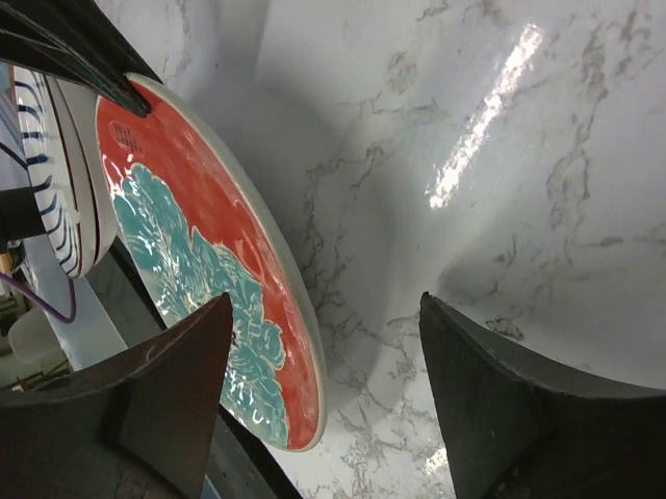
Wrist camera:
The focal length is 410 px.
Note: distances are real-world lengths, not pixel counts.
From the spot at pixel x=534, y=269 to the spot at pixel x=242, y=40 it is 16.4 cm.
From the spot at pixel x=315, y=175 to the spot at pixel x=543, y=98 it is 9.8 cm.
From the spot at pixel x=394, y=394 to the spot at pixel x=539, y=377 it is 12.3 cm.
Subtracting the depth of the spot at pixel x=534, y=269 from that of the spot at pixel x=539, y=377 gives -5.2 cm.
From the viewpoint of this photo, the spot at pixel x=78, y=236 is 30.3 cm away.
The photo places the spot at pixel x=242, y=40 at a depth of 19.3 cm.
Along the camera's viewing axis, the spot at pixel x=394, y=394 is 19.0 cm out.
